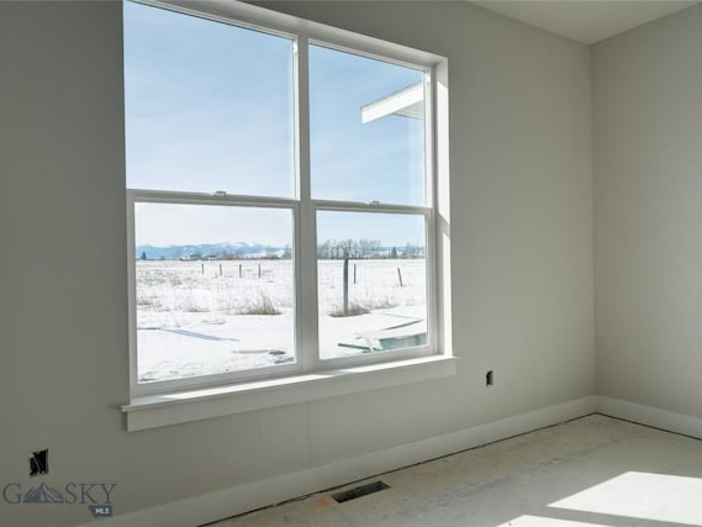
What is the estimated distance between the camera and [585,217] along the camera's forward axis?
4.20 metres

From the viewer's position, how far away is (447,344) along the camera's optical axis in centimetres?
339

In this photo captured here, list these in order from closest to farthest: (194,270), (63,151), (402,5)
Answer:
(63,151) → (194,270) → (402,5)

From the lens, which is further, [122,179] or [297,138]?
[297,138]

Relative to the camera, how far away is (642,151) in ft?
12.7

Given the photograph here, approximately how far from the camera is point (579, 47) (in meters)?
4.14

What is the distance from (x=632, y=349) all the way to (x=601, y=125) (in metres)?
1.90

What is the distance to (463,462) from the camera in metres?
3.18

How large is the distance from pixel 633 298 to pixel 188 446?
138 inches

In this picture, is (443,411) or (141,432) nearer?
(141,432)

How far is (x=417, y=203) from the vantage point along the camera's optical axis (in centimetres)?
341

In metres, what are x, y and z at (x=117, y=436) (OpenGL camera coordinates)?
(-1.08, -0.80, -2.30)

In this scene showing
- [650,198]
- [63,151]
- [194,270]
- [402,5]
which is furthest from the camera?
[650,198]

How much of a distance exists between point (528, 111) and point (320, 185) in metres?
1.90

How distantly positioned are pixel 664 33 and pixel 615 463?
3161 mm

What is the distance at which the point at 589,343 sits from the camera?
4218 millimetres

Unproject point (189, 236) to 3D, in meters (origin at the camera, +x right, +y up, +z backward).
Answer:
(-0.85, 0.14, -2.60)

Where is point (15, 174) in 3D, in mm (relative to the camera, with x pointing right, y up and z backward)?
(-1419, 376, -2119)

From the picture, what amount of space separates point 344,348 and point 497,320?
1.25m

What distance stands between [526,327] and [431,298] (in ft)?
2.96

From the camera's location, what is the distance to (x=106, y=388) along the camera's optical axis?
2289 mm

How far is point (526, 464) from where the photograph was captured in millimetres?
3119
